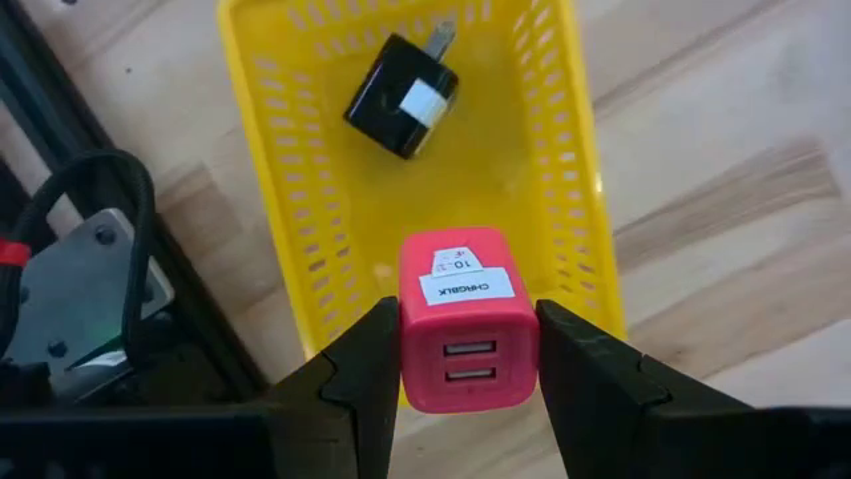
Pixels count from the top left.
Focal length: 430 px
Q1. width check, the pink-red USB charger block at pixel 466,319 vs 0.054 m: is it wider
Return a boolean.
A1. False

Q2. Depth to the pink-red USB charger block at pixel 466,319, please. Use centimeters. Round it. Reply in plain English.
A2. The distance from the camera to the pink-red USB charger block at pixel 466,319 is 9 cm.

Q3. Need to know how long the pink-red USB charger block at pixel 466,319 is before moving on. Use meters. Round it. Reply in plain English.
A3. Physically, the pink-red USB charger block at pixel 466,319 is about 0.05 m in length.

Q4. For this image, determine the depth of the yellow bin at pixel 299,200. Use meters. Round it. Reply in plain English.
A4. The depth of the yellow bin at pixel 299,200 is 0.19 m.

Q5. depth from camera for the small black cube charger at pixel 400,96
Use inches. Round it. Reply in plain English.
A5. The small black cube charger at pixel 400,96 has a depth from the camera of 8 in.

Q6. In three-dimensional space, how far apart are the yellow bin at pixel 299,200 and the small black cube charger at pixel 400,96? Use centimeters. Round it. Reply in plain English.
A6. The distance separating the yellow bin at pixel 299,200 and the small black cube charger at pixel 400,96 is roughly 7 cm.

